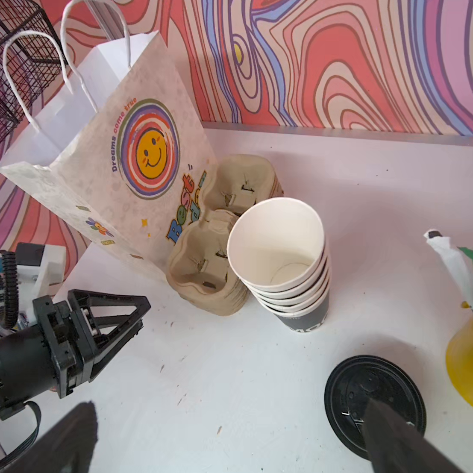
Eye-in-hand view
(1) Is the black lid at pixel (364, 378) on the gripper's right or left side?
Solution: Right, judging by the image.
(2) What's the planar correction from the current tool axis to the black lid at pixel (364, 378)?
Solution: The gripper should go 0.145 meters right and 0.162 meters down.
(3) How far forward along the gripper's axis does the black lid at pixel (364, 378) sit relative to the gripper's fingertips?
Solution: Looks like 0.161 meters.
